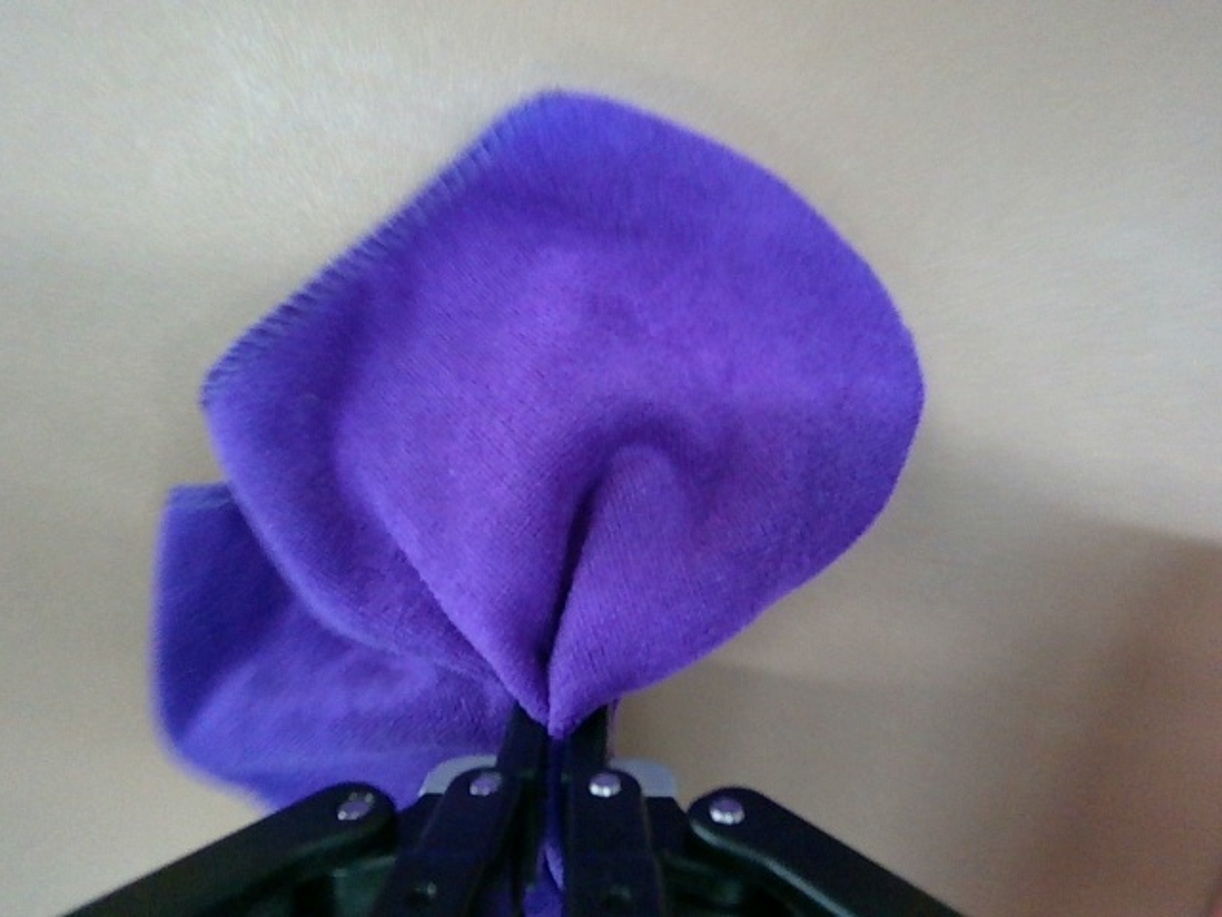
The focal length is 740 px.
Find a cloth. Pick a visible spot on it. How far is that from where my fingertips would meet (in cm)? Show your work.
Where the fingertips would meet: at (567, 730), depth ~ 16.4 cm
Cloth: at (600, 400), depth ~ 16.9 cm
Forward = object depth - fingertip depth = 16.9 - 16.4 = 0.5 cm
Right of the fingertips ~ 0.7 cm
Down from the fingertips ~ -7.4 cm
Distance = sqrt(forward**2 + right**2 + down**2) = sqrt(0.5**2 + 0.7**2 + (-7.4)**2) = 7.4 cm
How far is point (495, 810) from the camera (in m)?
0.11
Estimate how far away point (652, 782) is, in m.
0.14
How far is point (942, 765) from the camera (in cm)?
21.2
